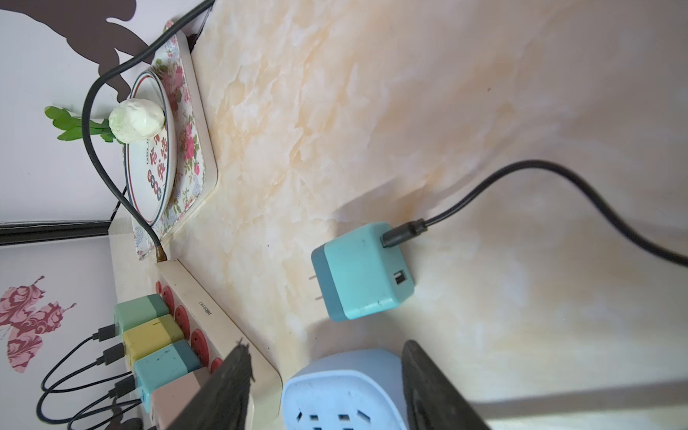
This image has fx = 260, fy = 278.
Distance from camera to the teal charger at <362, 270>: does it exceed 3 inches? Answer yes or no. Yes.
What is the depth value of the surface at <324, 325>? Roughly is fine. Roughly 0.19 meters.
